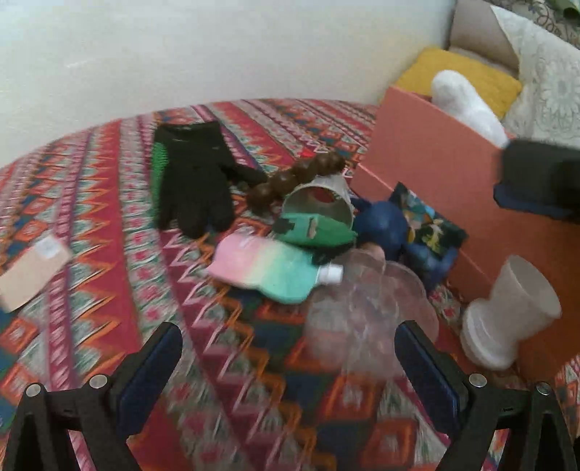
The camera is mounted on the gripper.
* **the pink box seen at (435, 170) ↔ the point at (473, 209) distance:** 0.054 m
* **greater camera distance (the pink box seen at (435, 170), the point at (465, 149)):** The pink box seen at (435, 170)
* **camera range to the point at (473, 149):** 0.140 m
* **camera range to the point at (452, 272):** 0.193 m
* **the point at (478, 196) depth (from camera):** 0.150 m
